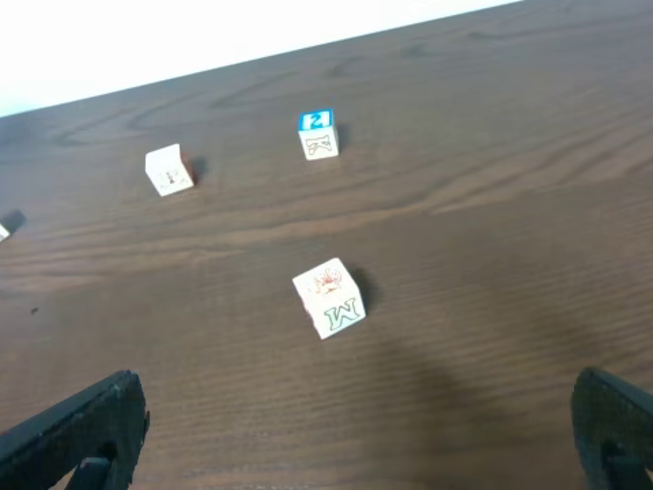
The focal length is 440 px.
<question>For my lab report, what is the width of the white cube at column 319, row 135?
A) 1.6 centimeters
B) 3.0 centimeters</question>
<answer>B) 3.0 centimeters</answer>
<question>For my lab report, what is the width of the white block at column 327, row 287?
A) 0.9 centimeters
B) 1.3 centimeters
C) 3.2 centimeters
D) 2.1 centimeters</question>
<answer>C) 3.2 centimeters</answer>
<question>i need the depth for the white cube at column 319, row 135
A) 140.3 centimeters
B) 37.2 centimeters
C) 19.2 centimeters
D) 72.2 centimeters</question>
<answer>B) 37.2 centimeters</answer>
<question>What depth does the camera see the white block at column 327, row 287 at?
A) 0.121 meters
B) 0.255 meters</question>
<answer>B) 0.255 meters</answer>
